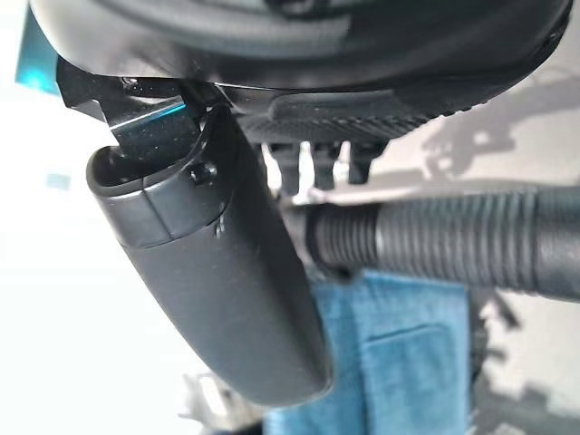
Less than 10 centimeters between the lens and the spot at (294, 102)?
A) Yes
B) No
A) Yes
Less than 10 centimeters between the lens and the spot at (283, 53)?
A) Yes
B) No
A) Yes
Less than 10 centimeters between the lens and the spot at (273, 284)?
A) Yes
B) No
A) Yes
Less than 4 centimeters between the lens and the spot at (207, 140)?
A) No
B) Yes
A) No
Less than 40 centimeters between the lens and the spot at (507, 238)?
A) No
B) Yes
B) Yes
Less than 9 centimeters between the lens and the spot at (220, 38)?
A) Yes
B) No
A) Yes
